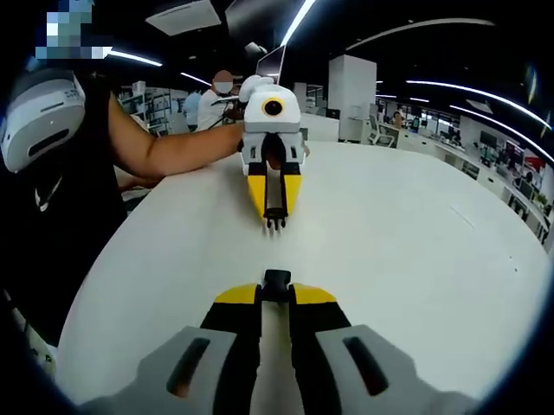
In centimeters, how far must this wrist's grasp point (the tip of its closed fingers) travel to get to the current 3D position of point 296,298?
3.7

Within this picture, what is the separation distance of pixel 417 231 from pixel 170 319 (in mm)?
283

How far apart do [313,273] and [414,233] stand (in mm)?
151

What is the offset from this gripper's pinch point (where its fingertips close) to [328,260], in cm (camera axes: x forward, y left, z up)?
(3.0, -3.7, 0.5)

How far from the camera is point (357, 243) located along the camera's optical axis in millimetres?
176

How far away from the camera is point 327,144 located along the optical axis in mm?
596

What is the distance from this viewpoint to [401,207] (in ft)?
0.778

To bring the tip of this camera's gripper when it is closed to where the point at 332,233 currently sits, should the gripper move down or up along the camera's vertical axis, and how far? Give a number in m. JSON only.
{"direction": "up", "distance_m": 0.025}

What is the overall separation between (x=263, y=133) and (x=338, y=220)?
15.8 cm

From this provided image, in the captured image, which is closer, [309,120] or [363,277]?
[363,277]

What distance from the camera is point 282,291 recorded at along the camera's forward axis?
122 millimetres

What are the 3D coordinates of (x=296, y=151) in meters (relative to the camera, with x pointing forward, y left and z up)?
(0.235, -0.027, 0.072)

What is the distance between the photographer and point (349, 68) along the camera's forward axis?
334.5 centimetres

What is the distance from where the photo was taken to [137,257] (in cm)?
15.0

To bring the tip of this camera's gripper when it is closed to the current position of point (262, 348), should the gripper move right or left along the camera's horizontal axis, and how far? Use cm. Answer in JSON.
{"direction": "left", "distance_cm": 2.0}

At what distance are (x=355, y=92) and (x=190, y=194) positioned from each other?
489.8 centimetres

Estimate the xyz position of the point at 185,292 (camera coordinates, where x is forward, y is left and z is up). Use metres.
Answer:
(0.124, 0.074, -0.071)

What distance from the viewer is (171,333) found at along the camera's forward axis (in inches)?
3.55

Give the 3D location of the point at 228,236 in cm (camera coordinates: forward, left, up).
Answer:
(18.8, 5.1, -3.3)

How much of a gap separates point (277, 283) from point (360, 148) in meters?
0.606

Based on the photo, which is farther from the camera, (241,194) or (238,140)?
(238,140)

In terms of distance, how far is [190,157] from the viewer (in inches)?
13.08

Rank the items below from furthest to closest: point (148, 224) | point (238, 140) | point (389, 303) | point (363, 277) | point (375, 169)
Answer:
1. point (375, 169)
2. point (238, 140)
3. point (148, 224)
4. point (363, 277)
5. point (389, 303)

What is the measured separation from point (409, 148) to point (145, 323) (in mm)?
3076

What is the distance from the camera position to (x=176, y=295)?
12.0 cm

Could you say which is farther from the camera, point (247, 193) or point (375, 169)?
point (375, 169)

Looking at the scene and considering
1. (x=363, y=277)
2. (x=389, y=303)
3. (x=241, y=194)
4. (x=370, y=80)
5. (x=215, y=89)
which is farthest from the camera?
(x=370, y=80)
